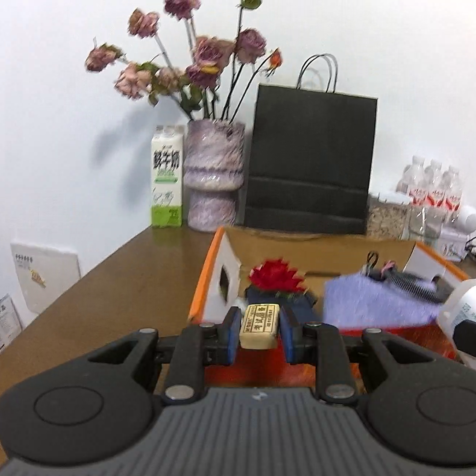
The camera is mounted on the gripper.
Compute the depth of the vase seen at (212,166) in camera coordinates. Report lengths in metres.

About 0.532 m

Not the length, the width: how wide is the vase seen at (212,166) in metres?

About 0.128 m

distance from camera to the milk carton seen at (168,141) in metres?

About 0.548 m

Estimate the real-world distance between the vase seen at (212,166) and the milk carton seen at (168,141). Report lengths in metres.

About 0.129 m

